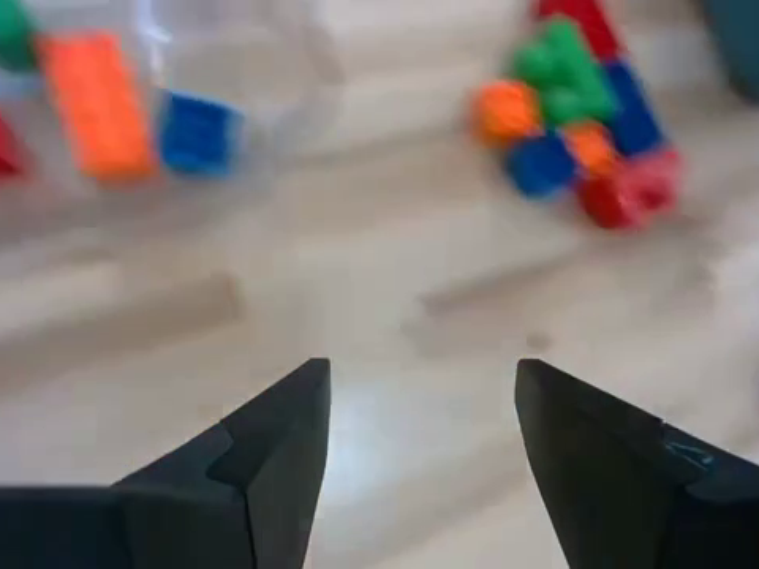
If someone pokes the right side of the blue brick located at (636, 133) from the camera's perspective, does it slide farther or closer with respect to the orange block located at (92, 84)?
Closer

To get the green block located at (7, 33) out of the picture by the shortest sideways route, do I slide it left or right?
Left

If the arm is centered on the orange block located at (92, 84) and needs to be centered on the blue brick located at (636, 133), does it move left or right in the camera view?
Right

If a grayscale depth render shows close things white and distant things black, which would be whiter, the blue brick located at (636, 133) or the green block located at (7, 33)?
The green block

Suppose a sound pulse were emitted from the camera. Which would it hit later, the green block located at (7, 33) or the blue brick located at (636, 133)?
The blue brick

